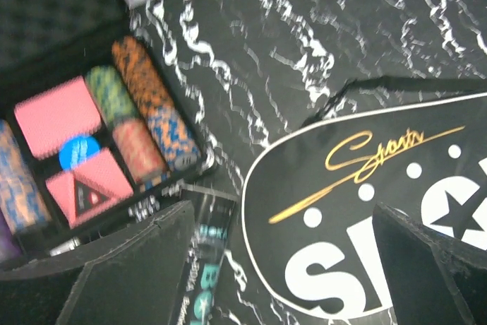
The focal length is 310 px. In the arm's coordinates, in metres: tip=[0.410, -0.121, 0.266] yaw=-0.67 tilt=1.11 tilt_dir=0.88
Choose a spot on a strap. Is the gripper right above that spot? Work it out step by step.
Strap: at (390, 83)
Where the gripper would land: (274, 229)
Offset right in the image ≈ 0.162 m
Offset up in the image ≈ 0.208 m
Image right, in the arm's axes = (cos(yaw), sin(yaw)) = (cos(-0.67), sin(-0.67)) = (0.784, -0.621)
Image up, in the arm's axes = (-sin(yaw), cos(yaw)) = (0.621, 0.784)
Move = offset right × image right + offset up × image up = 0.162 × (0.784, -0.621) + 0.208 × (0.621, 0.784) = (0.256, 0.062) m
Target = tip + move = (0.410, -0.121) + (0.256, 0.062) = (0.666, -0.059) m
Length of the move = √(0.256² + 0.062²) = 0.263 m
Lined up (within 0.02 m)? 0.263 ≥ 0.02, so no
